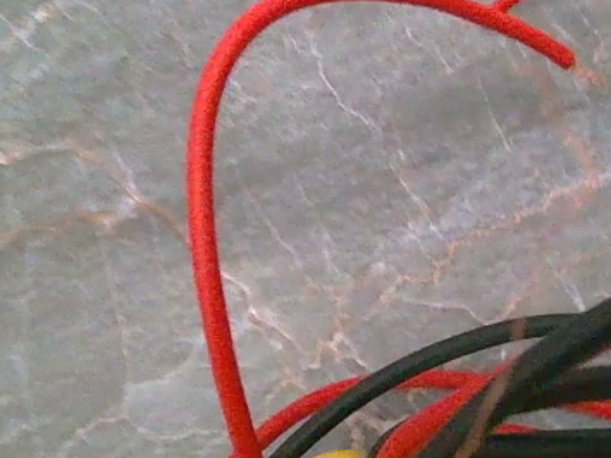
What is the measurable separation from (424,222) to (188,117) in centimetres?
5.5

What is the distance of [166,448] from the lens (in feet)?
0.43

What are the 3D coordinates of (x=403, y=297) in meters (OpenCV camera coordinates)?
(0.018, 0.013, 0.126)

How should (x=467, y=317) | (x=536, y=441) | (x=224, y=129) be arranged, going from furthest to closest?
(x=224, y=129) → (x=467, y=317) → (x=536, y=441)

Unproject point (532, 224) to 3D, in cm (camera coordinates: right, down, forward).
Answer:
(4.2, -0.1, 12.2)

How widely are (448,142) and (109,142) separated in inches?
2.85

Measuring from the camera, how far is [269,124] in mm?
141

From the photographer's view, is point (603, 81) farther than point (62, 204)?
No

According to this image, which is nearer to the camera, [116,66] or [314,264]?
[314,264]

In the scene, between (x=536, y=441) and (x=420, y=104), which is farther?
(x=420, y=104)

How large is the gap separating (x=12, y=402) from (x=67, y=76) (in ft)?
0.23

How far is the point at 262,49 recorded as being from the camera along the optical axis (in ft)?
0.48

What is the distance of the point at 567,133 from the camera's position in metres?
0.12

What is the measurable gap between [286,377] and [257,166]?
0.04 m

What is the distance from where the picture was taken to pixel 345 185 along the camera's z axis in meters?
0.13

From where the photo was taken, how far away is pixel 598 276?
0.12m

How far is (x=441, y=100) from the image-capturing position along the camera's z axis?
0.13 m

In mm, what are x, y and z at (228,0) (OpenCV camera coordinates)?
(-17, -50, 150)

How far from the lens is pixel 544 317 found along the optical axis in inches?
4.57

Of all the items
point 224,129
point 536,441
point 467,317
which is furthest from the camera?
point 224,129

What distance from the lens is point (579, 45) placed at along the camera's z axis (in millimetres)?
128

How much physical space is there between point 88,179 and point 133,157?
0.036 feet

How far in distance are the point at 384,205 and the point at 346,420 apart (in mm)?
41
